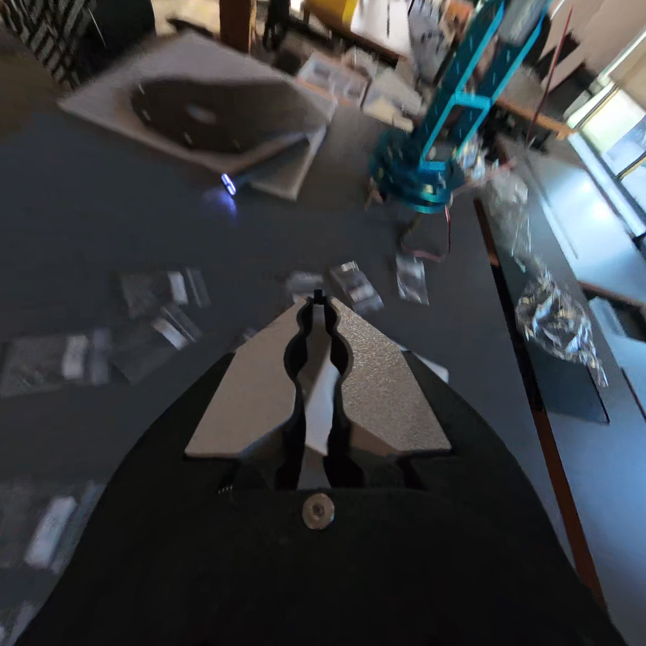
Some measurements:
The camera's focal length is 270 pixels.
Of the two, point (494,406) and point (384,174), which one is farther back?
Point (384,174).
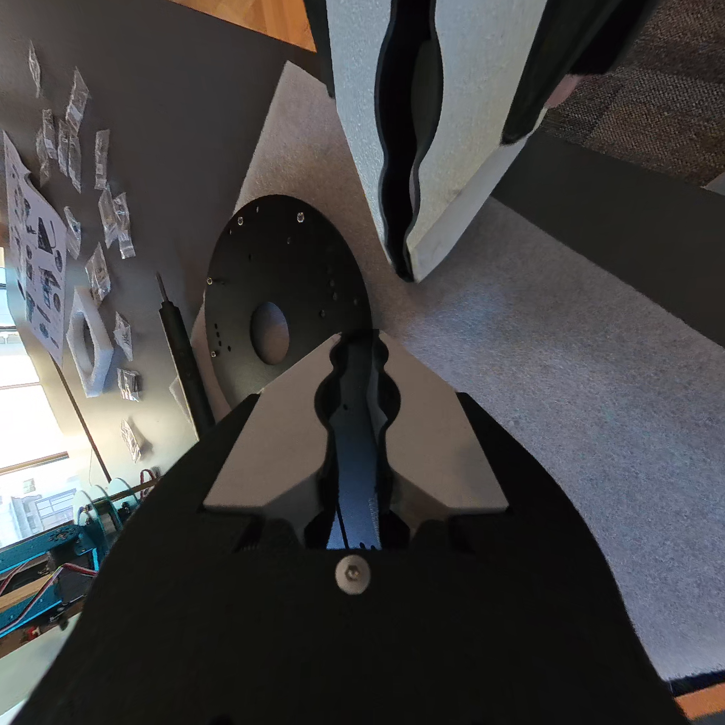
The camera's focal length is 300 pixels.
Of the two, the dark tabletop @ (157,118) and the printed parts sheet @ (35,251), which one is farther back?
The printed parts sheet.
